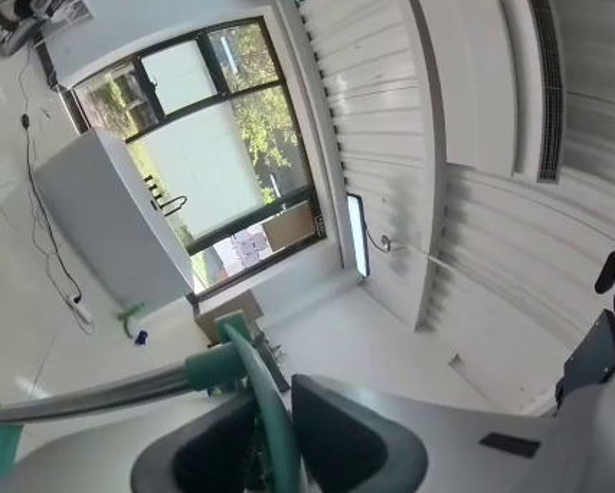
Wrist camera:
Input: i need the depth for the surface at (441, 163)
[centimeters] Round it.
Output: Approximately 280 cm
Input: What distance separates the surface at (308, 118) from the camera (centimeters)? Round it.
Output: Approximately 455 cm
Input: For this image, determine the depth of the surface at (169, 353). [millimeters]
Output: Approximately 2630 mm
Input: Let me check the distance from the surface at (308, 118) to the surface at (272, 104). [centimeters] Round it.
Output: Approximately 89 cm
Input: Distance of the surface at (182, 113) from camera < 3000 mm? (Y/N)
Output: N
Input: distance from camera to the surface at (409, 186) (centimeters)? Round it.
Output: Approximately 370 cm
